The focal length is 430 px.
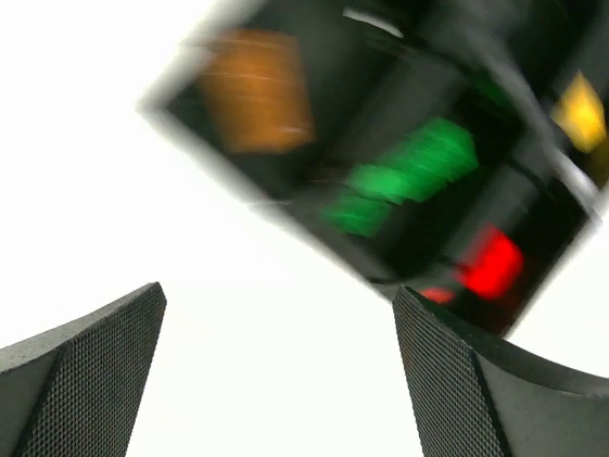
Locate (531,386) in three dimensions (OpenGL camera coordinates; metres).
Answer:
(0.035, -0.024, -0.065)

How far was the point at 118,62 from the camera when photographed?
0.268 meters

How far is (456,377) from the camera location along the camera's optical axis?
92 mm

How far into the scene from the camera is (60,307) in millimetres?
288

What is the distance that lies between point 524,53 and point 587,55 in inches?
2.00

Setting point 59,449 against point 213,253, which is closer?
point 59,449

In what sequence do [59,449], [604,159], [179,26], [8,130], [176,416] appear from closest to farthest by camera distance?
[59,449], [8,130], [179,26], [176,416], [604,159]

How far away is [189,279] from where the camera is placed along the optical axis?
32.5 centimetres

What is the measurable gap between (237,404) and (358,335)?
131mm

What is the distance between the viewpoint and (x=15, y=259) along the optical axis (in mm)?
269

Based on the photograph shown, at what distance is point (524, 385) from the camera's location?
6.6cm

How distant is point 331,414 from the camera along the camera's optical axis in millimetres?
427

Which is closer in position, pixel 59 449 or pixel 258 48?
pixel 59 449

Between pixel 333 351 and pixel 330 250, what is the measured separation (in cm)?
11.6

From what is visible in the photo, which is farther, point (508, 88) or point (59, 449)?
point (508, 88)

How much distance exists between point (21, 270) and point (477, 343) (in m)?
0.288

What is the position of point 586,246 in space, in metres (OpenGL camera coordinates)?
(0.358, -0.024, -0.542)

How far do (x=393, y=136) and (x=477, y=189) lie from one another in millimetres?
99

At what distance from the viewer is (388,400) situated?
0.458m

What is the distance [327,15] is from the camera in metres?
0.314

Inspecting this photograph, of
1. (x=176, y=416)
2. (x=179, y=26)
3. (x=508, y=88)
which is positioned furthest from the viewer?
(x=176, y=416)

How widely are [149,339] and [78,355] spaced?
4.4 cm

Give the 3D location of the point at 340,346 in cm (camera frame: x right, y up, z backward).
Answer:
(3.4, -11.4, -40.8)
